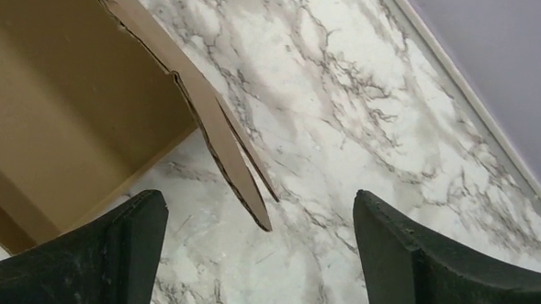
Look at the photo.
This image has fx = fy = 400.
find the forward offset of the cardboard at column 47, row 93 from the fingertips along the gripper's pointing direction
(Unit: inches)
That'd be 7 inches.
Which way must you shift to be aligned with the cardboard at column 47, row 93: left or right?
Left, no doubt.
